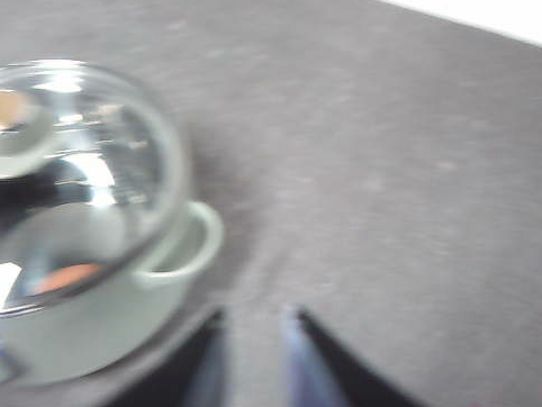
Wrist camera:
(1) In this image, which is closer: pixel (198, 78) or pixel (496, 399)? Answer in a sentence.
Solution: Between pixel (496, 399) and pixel (198, 78), the nearer to the camera turns out to be pixel (496, 399).
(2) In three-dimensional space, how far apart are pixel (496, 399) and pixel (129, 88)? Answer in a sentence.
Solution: The 3D distance between pixel (496, 399) and pixel (129, 88) comes to 39.5 cm.
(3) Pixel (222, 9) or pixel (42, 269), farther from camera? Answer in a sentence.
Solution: Between pixel (222, 9) and pixel (42, 269), the object deeper in the scene is pixel (222, 9).
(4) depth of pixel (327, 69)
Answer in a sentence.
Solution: The estimated depth of pixel (327, 69) from the camera is 66.3 cm.
